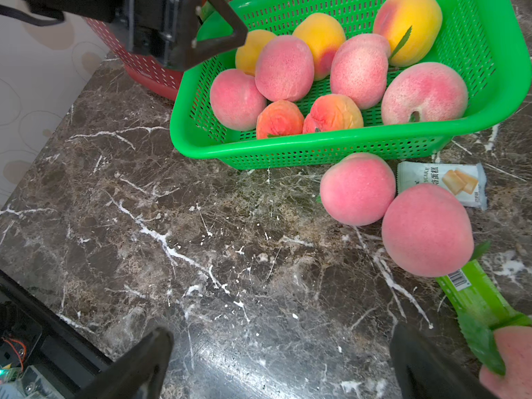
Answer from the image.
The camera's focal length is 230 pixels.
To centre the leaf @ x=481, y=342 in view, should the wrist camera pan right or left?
right

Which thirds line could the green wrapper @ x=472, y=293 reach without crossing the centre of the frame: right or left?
right

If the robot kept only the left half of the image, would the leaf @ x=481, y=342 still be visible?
no

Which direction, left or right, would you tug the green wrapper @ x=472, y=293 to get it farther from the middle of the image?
right

